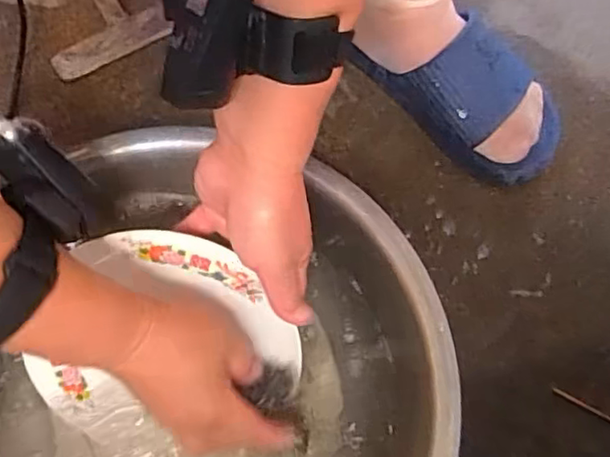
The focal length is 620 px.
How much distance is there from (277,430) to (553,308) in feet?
0.822

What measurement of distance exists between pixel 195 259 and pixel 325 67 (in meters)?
0.162

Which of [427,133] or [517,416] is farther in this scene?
[427,133]

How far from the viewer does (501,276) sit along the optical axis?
0.523 m

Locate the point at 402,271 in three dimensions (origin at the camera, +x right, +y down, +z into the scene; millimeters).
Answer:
(70, 31, 433)

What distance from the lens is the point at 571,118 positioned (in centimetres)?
56.2

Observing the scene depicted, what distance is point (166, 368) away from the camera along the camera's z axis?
37.4 centimetres

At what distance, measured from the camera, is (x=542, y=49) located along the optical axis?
0.588 m

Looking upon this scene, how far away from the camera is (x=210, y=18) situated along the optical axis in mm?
302

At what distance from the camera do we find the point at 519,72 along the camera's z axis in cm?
53.5

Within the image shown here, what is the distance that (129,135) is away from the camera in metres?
0.464

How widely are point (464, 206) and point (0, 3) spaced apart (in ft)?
1.598

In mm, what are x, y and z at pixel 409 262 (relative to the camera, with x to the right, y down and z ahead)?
(74, 24, 429)

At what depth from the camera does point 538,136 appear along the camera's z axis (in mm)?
533

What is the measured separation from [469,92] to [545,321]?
201 mm

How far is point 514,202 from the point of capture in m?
0.538

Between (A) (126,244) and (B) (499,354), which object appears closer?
(A) (126,244)

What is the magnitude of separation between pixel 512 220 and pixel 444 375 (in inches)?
7.32

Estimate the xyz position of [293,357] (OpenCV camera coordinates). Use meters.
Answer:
(-0.007, 0.095, 0.454)

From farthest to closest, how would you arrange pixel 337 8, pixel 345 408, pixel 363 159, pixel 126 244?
pixel 363 159, pixel 345 408, pixel 126 244, pixel 337 8

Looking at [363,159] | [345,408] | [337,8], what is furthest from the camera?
[363,159]

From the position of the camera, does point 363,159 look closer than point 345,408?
No

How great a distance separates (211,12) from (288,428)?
0.917 feet
